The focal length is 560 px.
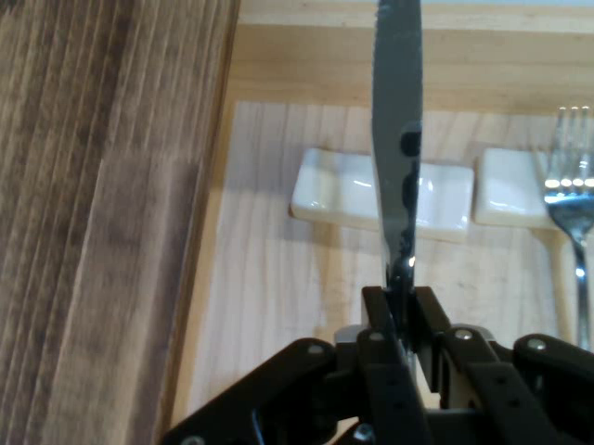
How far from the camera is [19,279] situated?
256 millimetres

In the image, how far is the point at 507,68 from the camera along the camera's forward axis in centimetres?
31.0

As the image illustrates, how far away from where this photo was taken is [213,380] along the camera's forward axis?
0.341m

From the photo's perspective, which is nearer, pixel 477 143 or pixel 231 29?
pixel 231 29

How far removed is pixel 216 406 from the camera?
4.42 inches

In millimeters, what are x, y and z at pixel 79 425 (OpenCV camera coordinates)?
(-90, 84, 234)

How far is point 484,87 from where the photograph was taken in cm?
33.0

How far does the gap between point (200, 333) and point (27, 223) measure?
0.127 metres

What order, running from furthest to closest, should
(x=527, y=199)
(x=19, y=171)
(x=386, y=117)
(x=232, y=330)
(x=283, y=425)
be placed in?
(x=232, y=330)
(x=527, y=199)
(x=19, y=171)
(x=386, y=117)
(x=283, y=425)

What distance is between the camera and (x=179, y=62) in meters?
0.275

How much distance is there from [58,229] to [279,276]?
138 mm

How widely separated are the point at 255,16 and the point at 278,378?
22.9 cm

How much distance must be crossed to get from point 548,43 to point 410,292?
0.602 feet

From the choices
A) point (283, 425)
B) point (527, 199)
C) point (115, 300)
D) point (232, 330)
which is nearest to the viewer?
point (283, 425)

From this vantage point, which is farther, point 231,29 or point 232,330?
point 232,330

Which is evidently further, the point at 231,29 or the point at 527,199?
the point at 527,199

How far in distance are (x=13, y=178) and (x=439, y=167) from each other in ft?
0.760

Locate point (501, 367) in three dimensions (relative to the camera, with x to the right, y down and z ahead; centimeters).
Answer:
(4.1, 2.9, 11.3)

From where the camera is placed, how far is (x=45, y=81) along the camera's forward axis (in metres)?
0.284

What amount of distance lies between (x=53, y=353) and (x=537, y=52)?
10.86 inches

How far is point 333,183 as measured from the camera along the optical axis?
34.2cm

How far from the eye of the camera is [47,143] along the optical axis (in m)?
0.274

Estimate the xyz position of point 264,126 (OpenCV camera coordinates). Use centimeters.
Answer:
(-2.2, -6.5, 37.9)
